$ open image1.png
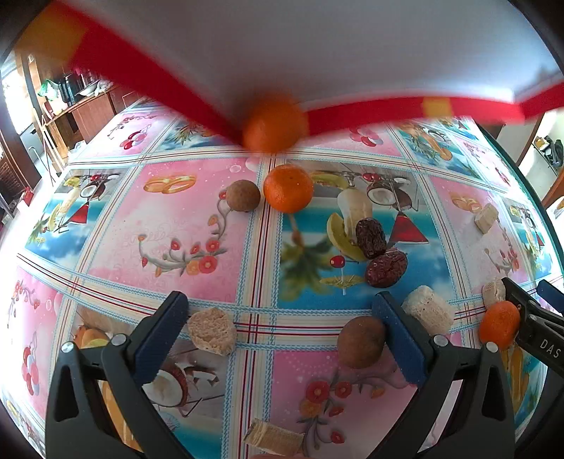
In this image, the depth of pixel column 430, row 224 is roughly 141 millimetres.
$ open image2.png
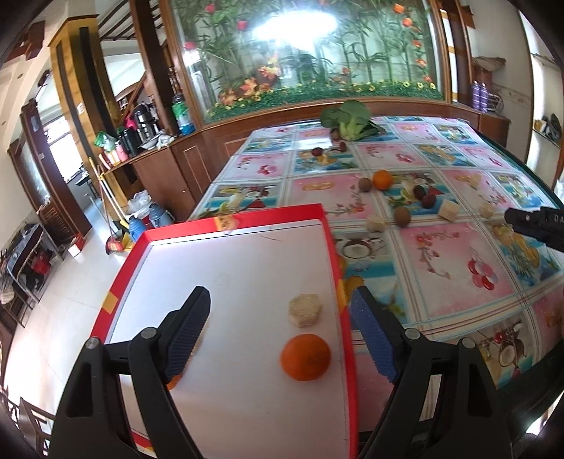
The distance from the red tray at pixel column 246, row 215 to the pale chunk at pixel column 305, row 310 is 142 millimetres.
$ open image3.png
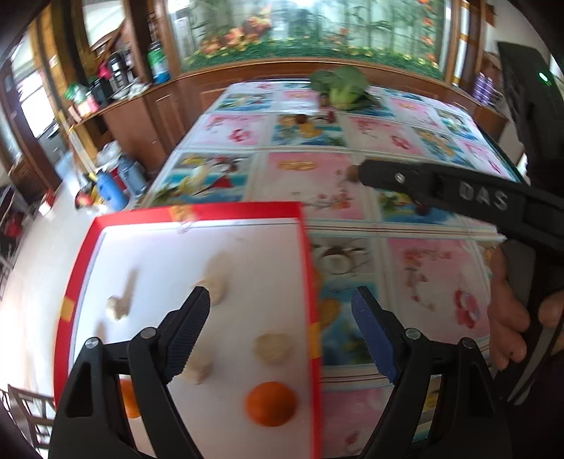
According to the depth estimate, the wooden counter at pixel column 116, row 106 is 908 millimetres from the camera.
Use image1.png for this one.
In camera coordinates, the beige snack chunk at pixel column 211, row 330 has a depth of 89 millimetres.
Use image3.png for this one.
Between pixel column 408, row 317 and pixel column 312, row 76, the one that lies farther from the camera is pixel column 312, row 76.
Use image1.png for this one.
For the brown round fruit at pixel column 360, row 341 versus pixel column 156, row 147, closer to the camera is the brown round fruit at pixel column 360, row 341.
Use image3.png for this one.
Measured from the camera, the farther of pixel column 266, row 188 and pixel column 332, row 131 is pixel column 332, row 131.
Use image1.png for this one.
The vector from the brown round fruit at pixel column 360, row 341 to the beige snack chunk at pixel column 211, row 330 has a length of 66 millimetres.
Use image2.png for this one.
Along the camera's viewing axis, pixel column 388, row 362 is 62 millimetres out.
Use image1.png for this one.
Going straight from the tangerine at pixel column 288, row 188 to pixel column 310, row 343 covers 88 millimetres.
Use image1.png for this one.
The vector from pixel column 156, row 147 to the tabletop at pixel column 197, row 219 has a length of 131 millimetres.
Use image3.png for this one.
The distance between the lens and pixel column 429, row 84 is 857 millimetres.
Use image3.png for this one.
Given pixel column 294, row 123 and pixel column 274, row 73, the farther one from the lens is pixel column 274, row 73.
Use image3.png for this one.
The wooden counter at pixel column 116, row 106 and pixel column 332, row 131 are 1422 millimetres apart.
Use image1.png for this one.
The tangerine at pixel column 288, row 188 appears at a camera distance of 128 millimetres.
